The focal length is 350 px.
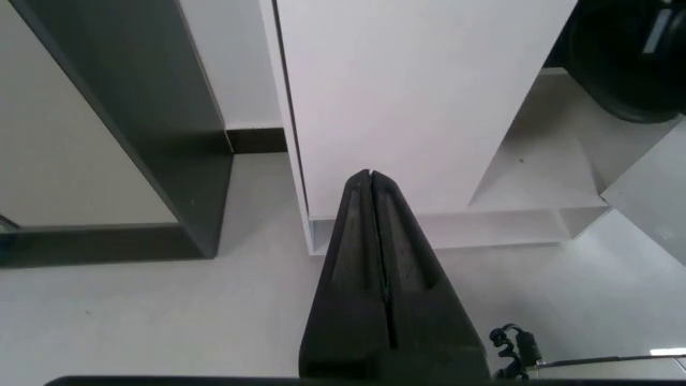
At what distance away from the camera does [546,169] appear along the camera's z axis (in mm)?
562

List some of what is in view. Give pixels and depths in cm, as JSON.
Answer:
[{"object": "floor", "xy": [161, 310], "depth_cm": 58.1}]

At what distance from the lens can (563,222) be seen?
63.4 cm

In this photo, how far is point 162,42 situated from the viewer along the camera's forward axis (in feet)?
1.53

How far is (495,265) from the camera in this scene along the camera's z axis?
62.1 centimetres

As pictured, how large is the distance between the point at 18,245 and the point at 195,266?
1.021ft

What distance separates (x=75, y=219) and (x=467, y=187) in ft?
1.82

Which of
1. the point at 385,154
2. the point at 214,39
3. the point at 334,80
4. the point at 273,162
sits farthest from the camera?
the point at 273,162

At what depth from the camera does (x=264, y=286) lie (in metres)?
0.60

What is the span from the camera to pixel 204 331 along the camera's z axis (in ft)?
1.85

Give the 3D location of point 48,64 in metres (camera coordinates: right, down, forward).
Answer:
(-0.255, -0.115, 0.300)

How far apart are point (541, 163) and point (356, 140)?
1.157ft

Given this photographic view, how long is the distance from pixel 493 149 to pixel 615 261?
411 mm

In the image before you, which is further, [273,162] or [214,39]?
[273,162]

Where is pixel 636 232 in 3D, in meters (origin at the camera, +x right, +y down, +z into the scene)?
(0.555, 0.066, 0.655)

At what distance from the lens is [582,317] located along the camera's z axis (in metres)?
0.58

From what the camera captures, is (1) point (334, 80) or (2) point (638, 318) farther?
(2) point (638, 318)

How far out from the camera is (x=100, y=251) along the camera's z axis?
61.3cm
